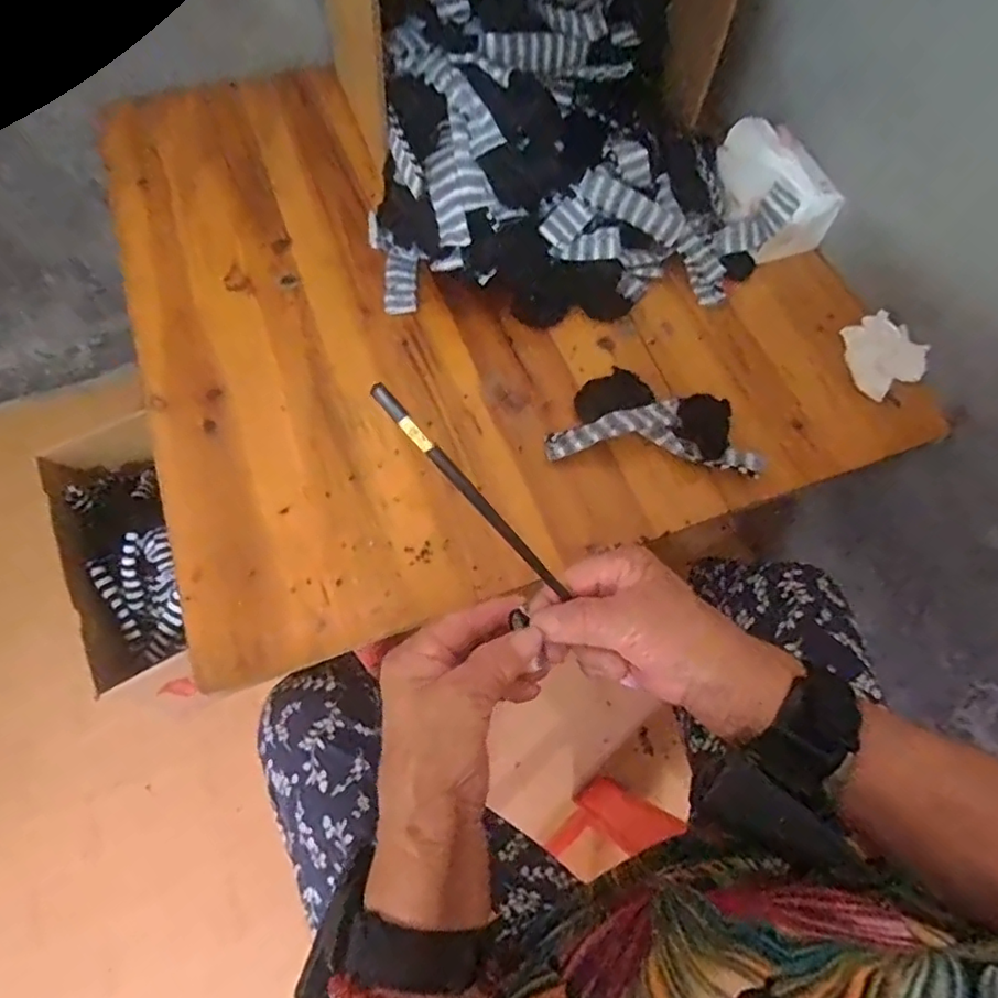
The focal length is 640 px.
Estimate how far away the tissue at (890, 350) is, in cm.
67.7
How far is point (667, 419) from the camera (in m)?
0.61
